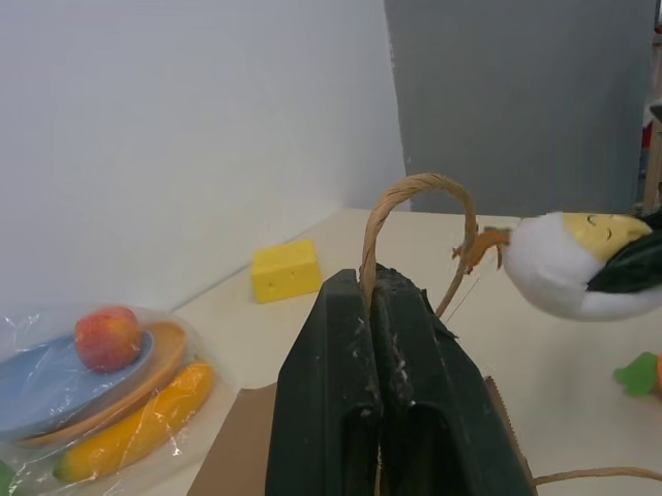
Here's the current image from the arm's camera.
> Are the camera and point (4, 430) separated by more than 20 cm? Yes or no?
Yes
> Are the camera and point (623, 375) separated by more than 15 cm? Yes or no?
Yes
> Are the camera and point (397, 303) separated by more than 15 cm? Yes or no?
No
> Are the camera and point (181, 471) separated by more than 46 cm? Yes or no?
No
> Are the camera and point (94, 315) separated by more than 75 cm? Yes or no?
No
